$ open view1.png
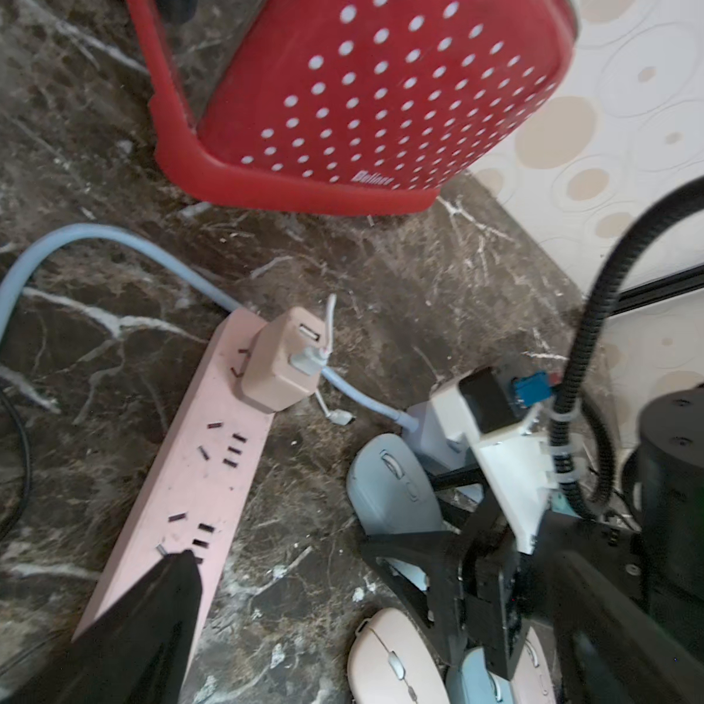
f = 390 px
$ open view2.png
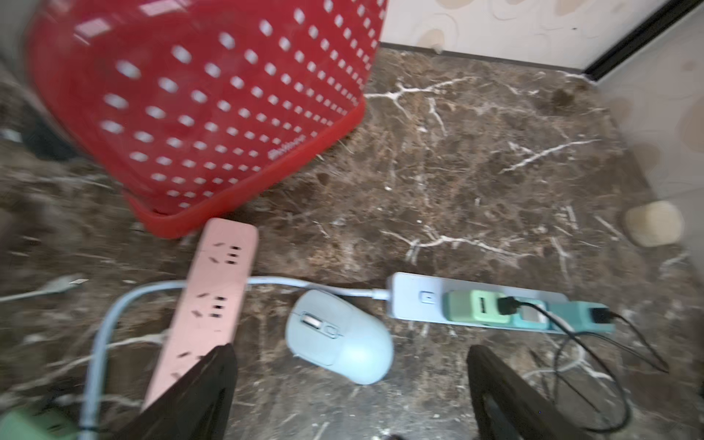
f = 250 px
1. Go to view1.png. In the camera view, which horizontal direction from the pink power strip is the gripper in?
Right
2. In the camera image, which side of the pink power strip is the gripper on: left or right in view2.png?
Right
